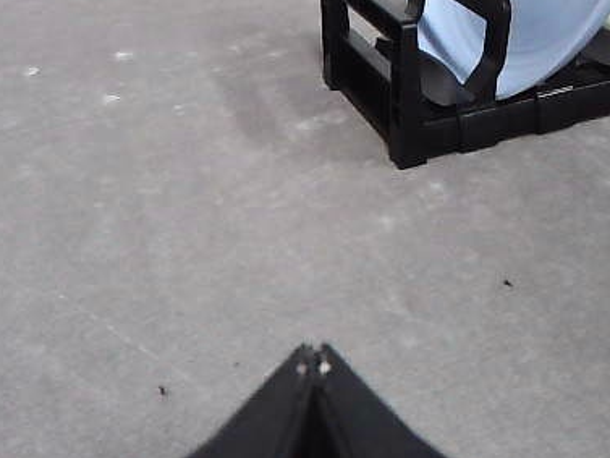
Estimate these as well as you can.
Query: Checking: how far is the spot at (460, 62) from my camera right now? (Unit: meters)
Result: 0.44 m.
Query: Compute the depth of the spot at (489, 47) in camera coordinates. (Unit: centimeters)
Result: 38 cm.
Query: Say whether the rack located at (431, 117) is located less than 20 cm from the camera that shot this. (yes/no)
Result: No.
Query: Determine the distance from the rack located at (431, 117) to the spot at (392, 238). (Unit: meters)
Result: 0.08 m.
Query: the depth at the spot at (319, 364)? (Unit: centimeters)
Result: 12 cm.
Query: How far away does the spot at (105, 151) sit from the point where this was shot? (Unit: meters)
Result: 0.42 m.
